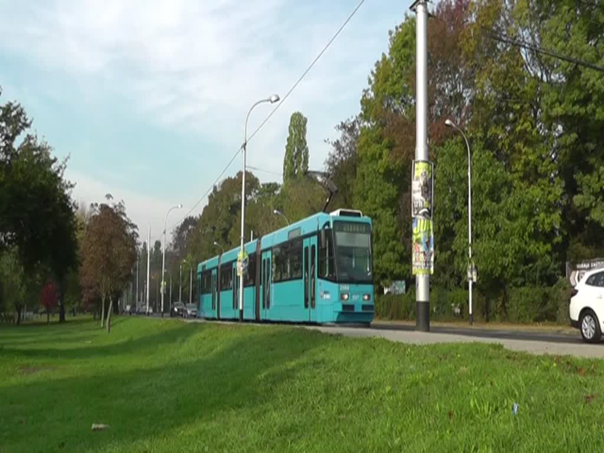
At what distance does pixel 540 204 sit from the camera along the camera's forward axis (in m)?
37.6

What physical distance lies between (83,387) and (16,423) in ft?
12.9

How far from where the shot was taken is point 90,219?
4988 cm

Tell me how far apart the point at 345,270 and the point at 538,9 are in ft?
63.2

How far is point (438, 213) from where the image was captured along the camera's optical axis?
1607 inches

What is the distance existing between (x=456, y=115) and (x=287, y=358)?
3242 centimetres

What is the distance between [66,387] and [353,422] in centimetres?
959

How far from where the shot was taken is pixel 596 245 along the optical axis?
38.6 meters

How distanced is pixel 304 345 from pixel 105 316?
51.5m

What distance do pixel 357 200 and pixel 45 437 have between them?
4214cm

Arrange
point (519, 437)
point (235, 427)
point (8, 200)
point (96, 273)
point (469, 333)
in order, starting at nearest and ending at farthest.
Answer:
point (519, 437) → point (235, 427) → point (469, 333) → point (8, 200) → point (96, 273)

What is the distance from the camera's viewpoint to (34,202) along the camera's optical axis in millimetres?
29234

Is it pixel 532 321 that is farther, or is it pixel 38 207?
pixel 532 321

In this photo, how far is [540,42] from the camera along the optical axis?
3497cm

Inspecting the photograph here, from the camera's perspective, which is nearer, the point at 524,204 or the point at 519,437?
the point at 519,437

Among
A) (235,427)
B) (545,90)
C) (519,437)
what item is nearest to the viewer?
(519,437)

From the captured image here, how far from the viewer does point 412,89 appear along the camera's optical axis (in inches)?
1809

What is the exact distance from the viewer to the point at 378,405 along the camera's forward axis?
812cm

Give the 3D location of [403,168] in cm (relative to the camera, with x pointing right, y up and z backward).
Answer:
(662, 378, -4784)

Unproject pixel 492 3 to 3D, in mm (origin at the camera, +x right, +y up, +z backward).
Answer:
(10117, 11837, -38969)

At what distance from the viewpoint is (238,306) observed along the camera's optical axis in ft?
118

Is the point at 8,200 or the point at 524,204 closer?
the point at 8,200

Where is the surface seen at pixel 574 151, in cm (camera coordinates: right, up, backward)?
(1339, 366, -3606)
